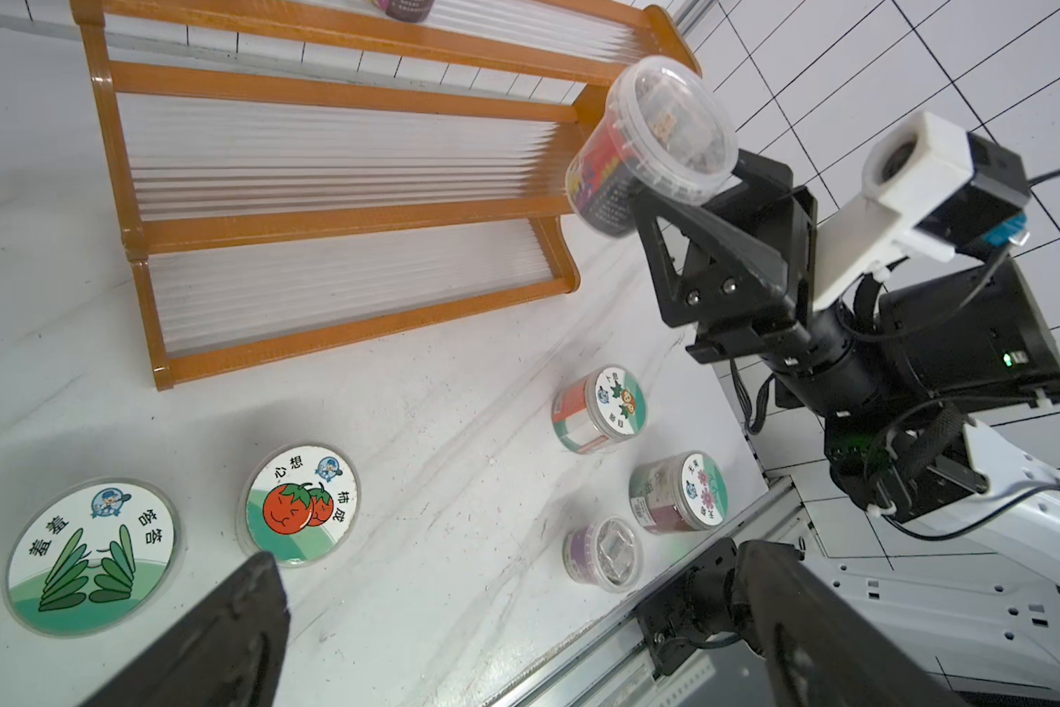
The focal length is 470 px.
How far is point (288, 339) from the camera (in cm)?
46.0
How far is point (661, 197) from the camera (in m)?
0.230
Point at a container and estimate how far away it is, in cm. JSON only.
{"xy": [662, 141], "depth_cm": 24.1}
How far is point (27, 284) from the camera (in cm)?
38.1
